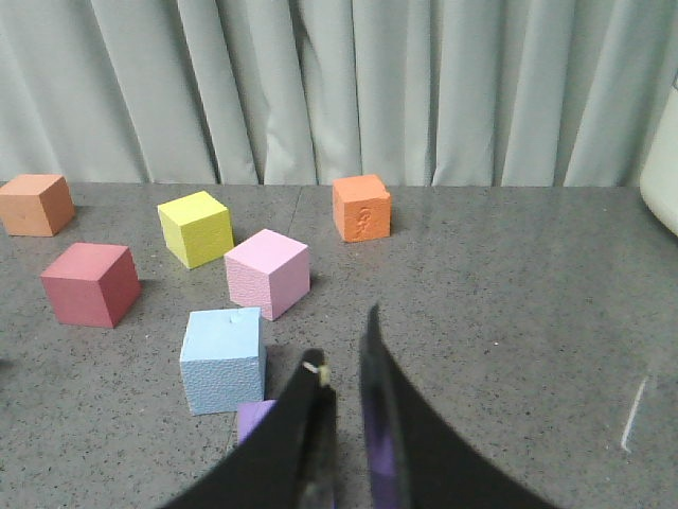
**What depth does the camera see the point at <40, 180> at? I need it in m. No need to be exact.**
0.67 m.

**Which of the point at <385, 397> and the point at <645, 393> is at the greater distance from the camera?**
The point at <645, 393>.

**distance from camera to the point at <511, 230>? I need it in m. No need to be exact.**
0.66 m.

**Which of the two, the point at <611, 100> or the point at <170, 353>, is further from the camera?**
The point at <611, 100>.

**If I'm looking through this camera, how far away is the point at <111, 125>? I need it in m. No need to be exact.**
0.77 m.

